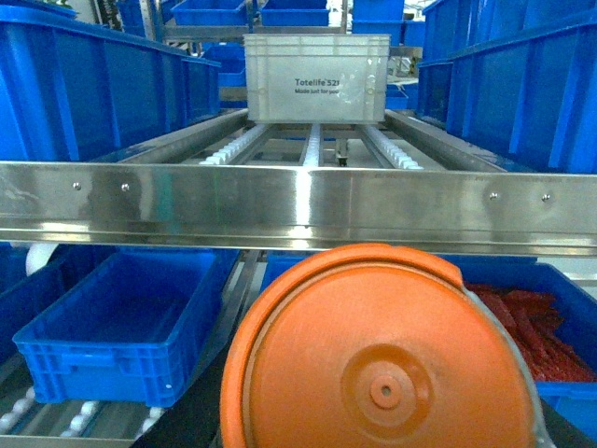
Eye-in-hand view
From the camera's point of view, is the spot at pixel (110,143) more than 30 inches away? No
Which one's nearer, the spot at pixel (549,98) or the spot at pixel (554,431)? The spot at pixel (554,431)
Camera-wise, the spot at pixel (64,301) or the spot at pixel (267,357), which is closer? The spot at pixel (267,357)
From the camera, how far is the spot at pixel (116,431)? 29.0 inches
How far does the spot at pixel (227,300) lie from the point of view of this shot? 45.2 inches
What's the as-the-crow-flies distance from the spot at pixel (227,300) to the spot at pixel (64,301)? 17.0 inches
